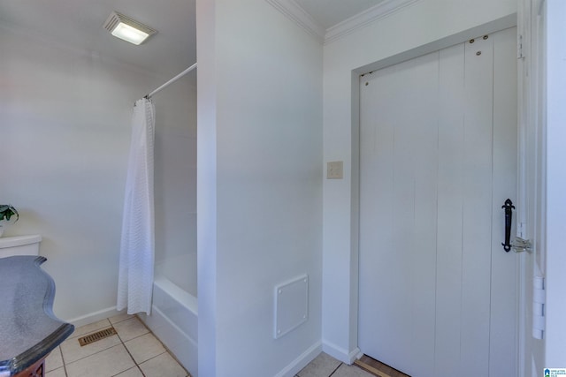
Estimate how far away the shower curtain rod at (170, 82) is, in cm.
174.7
